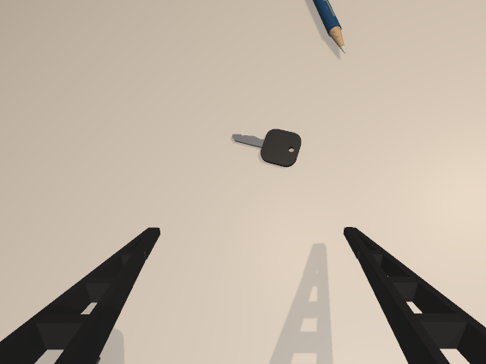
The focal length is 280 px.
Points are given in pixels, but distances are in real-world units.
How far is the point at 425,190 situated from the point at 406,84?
0.08 metres

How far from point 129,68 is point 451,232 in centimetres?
27.2

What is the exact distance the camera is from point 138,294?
0.18m

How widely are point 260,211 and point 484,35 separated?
20.6 cm

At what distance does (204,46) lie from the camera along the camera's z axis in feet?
0.79

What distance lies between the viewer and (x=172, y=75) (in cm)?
23.5

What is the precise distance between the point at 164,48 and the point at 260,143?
0.13 meters

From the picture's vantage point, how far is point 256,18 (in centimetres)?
23.8

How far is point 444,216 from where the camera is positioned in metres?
0.16

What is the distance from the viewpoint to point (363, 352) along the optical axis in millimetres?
151

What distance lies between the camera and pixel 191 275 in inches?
7.13

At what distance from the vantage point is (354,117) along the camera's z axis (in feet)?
0.63

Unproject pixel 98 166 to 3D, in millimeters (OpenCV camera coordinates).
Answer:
(-112, -12, 221)

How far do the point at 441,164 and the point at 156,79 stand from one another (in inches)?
8.78

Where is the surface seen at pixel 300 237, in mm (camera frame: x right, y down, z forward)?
(37, 35, 175)

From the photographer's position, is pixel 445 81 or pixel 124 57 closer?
pixel 445 81

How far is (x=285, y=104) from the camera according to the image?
0.678 feet

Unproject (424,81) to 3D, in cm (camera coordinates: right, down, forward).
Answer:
(12.9, -7.2, 19.1)

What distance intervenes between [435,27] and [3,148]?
36.3 centimetres
